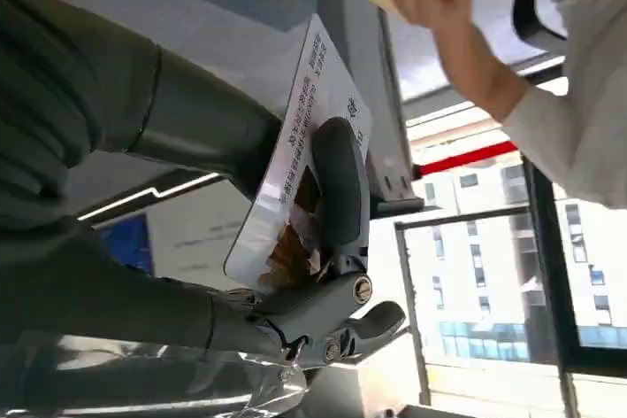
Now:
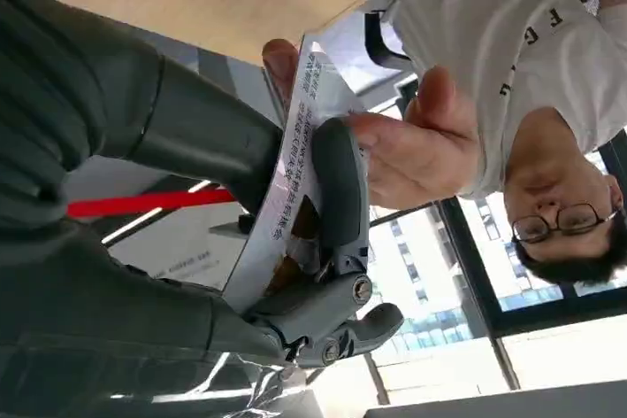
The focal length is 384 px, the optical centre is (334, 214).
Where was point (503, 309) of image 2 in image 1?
[581, 343]
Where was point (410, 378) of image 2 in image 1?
[458, 385]
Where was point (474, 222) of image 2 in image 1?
[566, 239]
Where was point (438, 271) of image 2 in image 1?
[507, 281]
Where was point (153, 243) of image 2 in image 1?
[232, 195]
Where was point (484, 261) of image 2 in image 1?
[570, 284]
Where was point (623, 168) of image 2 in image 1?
out of view
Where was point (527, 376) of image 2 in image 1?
out of view
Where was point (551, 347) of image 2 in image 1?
out of view
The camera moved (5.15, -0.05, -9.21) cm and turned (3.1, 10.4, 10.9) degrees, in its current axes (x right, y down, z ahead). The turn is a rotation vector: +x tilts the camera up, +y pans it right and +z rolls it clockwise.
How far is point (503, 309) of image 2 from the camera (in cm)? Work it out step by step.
In image 1: (581, 343)
Lens distortion: small
Corrected for the turn = (581, 343) rotated by (-3.1, -10.4, -10.9) degrees = (514, 314)
Shift in x = 514 - 503 = 11 px
Pixels from centre = 514 - 334 = 180 px
Depth = (focal length · move right - pixels from centre · move ahead) / shift = (384 · 5.15 - 180 · (-9.21)) / 11 = (1977.6 - (-1657.8)) / 11 = 3635.4 / 11 = 330.5 cm
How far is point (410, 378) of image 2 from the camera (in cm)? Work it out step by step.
In image 1: (458, 385)
Lens distortion: small
Corrected for the turn = (458, 385) rotated by (-3.1, -10.4, -10.9) degrees = (418, 382)
Shift in x = 418 - 410 = 8 px, too small to triangulate
Estimated depth ≈ 395.8 cm
